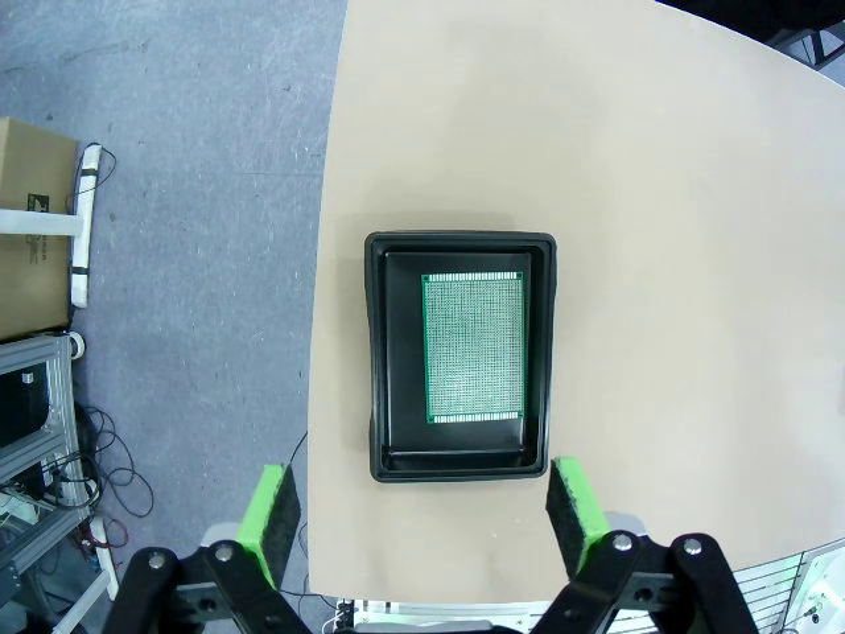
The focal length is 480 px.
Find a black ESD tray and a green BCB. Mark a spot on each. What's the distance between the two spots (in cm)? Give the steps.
Black ESD tray: pixel (394, 451), depth ≈ 38.0 cm
Green BCB: pixel (474, 346), depth ≈ 37.1 cm
Gap in the image plane ≈ 10.7 cm
Depth gap = 38.0 - 37.1 = 0.9 cm
Distance = sqrt(gap in the image plane^2 + depth gap^2) = sqrt(10.7^2 + 0.9^2) = 10.7 cm
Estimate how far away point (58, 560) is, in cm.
132.6
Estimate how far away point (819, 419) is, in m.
0.405
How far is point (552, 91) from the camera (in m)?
0.349
